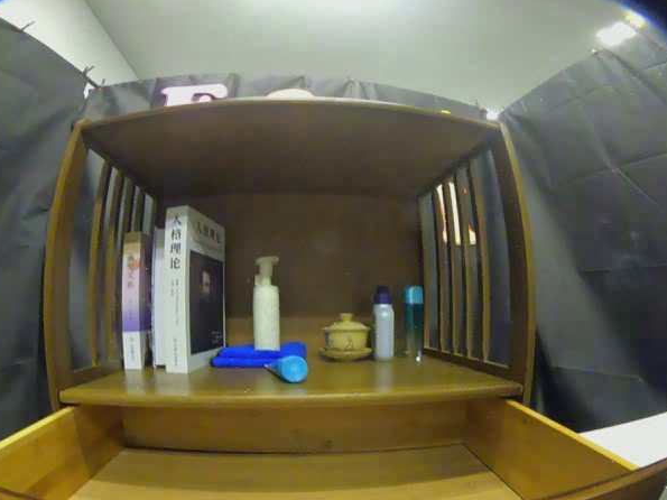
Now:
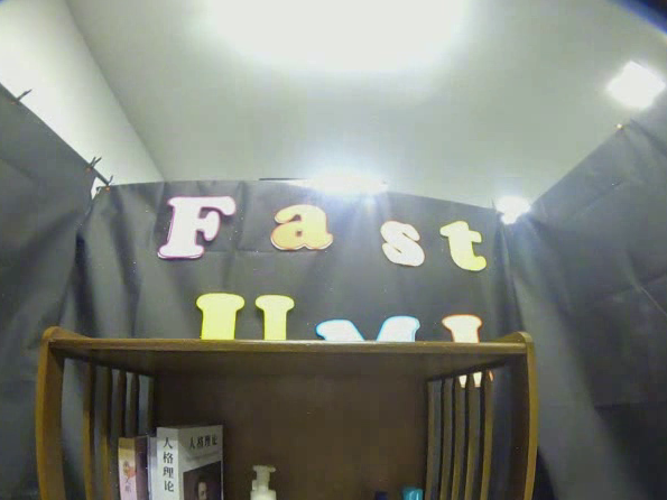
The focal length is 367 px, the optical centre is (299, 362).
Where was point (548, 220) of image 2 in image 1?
[529, 114]
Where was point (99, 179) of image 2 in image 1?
[90, 84]
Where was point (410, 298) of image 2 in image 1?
hidden
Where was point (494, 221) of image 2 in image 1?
[478, 114]
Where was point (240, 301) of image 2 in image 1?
hidden
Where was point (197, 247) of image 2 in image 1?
hidden
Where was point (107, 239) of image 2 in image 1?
hidden
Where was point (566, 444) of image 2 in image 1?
[555, 309]
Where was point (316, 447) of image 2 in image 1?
[315, 257]
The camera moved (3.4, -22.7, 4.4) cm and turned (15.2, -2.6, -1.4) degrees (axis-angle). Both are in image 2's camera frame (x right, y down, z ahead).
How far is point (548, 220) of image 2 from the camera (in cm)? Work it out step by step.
Match in image 1: (529, 114)
Lens distortion: too large to triangulate
Estimated depth ≈ 114.9 cm
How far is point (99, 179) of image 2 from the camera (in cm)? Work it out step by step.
Match in image 1: (90, 84)
Lens distortion: too large to triangulate
Estimated depth ≈ 123.8 cm
